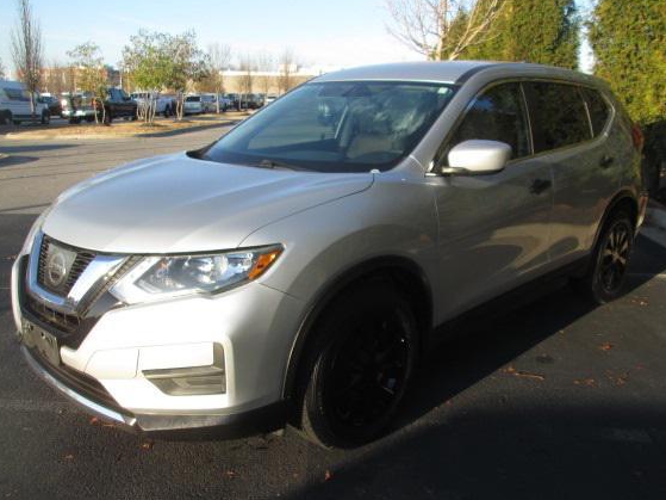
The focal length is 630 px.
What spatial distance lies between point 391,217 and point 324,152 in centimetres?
74

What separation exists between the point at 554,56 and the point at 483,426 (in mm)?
14290

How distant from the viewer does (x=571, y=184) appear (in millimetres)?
4139

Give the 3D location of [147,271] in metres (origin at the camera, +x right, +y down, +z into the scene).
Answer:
(-0.69, 0.08, 2.38)

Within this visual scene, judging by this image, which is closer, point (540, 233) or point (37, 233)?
point (37, 233)

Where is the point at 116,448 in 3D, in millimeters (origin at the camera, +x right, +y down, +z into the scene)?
(-1027, 937, 3013)

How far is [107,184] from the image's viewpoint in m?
3.10

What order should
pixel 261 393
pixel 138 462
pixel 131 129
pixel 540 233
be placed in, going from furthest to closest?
pixel 131 129, pixel 540 233, pixel 138 462, pixel 261 393

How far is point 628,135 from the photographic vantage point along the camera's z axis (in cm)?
502

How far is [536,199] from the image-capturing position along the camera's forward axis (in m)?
3.78

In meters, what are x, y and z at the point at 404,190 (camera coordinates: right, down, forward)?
(0.33, -0.28, 2.95)

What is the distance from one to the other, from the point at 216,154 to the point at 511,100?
1793 millimetres

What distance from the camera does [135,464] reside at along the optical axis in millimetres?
2887

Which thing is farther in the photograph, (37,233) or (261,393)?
(37,233)

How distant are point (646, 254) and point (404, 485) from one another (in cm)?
530

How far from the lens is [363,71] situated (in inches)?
161

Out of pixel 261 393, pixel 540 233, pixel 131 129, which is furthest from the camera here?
pixel 131 129

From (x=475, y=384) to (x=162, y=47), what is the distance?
3523 cm

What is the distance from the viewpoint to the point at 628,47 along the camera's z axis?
9108 millimetres

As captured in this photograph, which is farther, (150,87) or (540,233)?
(150,87)

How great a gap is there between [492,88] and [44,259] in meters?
2.53

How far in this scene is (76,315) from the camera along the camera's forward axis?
2484 millimetres

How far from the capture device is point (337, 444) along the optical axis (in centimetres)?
288
